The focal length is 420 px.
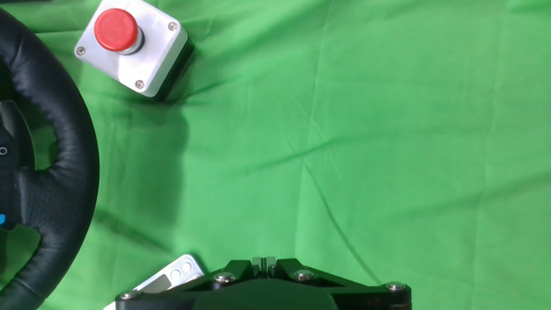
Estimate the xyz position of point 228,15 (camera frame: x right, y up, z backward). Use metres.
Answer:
(-0.047, 0.141, -0.419)

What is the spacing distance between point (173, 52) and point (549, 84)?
372 millimetres

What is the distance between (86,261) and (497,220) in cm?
41.1

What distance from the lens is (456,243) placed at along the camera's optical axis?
420 millimetres

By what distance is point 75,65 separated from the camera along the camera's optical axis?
415mm

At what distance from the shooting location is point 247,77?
419 mm

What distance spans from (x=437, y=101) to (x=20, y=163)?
0.381 meters

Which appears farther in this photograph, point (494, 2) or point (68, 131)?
point (494, 2)

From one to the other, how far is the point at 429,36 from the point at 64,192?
1.205ft

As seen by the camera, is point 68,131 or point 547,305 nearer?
point 68,131

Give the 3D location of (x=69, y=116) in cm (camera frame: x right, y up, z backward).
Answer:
(-15.9, 3.0, -32.2)

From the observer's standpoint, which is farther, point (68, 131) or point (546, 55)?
point (546, 55)

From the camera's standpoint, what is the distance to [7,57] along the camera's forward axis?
294 millimetres

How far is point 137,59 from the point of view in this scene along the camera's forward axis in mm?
352

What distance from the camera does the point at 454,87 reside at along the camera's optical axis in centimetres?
42.3

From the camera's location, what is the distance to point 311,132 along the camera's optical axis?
1.378 ft

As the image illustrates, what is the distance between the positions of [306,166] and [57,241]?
0.229 metres

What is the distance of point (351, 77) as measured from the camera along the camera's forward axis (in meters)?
0.422

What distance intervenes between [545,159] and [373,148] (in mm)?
172

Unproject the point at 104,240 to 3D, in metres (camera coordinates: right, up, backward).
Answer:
(-0.170, -0.085, -0.416)

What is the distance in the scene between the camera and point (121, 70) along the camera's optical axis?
1.155ft
